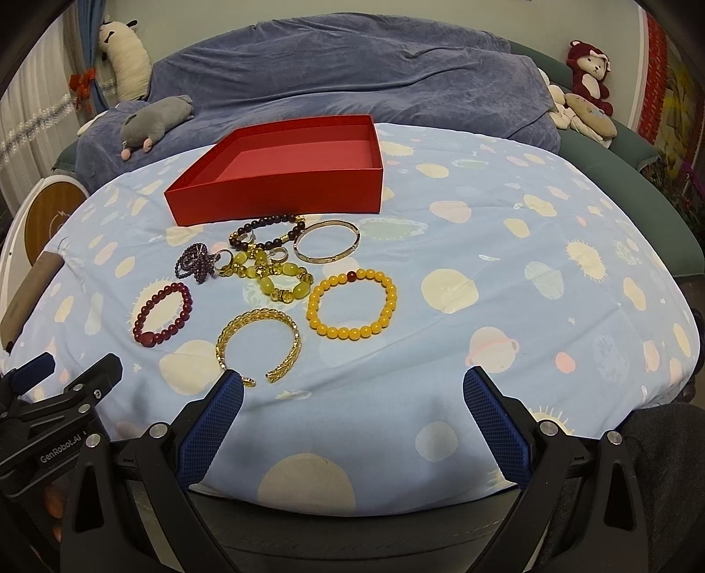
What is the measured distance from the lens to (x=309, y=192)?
0.818ft

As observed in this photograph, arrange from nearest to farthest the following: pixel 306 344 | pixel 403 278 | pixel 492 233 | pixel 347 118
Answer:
pixel 306 344 → pixel 403 278 → pixel 492 233 → pixel 347 118

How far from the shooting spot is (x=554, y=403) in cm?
13.6

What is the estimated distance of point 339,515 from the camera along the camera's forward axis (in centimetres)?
11.2

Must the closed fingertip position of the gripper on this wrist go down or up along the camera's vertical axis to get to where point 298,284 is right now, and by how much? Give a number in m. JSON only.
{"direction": "up", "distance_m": 0.046}

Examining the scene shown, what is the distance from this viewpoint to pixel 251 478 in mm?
120

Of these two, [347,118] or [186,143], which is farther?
[186,143]

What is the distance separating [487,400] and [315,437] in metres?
0.096

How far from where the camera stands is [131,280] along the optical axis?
223 millimetres

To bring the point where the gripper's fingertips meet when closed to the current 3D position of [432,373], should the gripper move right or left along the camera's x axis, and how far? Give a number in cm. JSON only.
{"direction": "right", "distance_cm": 4.8}

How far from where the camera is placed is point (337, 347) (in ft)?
0.575

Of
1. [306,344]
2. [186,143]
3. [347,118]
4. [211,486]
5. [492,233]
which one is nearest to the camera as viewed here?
[211,486]

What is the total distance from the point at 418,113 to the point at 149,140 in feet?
3.559

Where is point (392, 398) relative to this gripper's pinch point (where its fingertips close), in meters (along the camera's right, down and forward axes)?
(0.021, 0.023, 0.022)

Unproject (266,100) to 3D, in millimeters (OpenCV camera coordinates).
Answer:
(-424, -946, 1018)

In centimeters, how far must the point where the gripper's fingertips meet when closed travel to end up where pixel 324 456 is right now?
5.3

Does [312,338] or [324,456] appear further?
[312,338]

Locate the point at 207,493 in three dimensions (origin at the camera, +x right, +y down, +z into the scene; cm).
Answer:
(-8.7, 11.6, 11.3)

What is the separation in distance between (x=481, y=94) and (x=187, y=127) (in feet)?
4.262

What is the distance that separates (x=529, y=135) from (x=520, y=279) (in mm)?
1075

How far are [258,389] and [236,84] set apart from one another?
58.72 inches

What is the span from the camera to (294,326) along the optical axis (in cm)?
18.5

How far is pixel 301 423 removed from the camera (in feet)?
0.466

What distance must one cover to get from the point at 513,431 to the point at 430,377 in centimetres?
9.2

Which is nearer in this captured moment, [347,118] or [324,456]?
[324,456]

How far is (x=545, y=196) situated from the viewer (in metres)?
0.313

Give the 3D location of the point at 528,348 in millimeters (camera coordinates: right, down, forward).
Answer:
(125, 37, 165)
